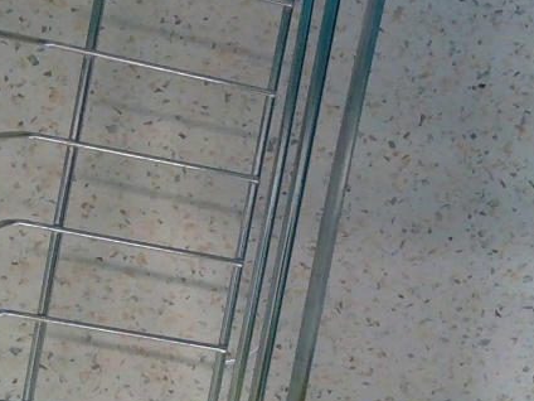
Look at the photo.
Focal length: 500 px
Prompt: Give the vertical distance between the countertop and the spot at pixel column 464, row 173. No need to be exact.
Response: 0cm

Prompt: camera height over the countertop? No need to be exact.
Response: 19cm

